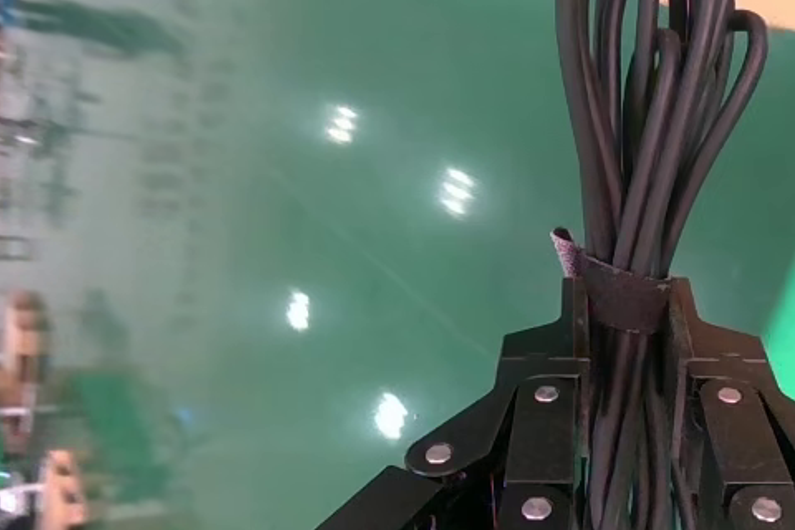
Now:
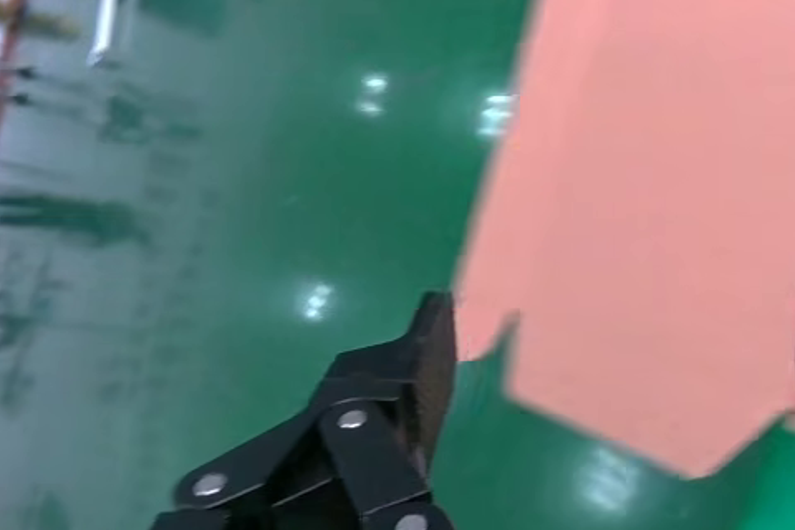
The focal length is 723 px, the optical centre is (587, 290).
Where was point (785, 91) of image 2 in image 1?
out of view
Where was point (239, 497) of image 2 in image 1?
on the gripper
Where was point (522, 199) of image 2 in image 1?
out of view
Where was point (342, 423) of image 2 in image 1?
on the gripper
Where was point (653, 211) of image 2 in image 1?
out of view
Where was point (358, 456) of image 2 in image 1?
on the gripper
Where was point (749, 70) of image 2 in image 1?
out of view
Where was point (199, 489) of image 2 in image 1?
on the gripper
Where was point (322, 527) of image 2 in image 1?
on the gripper
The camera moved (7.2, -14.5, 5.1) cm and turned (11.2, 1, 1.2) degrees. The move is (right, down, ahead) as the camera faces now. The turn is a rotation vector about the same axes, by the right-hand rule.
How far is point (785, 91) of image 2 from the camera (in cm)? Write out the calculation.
In image 1: out of view, so can't triangulate
Depth ≈ 29.8 cm
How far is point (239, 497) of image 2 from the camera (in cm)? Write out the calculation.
In image 1: it moves with the camera, so can't triangulate
Depth ≈ 9.8 cm
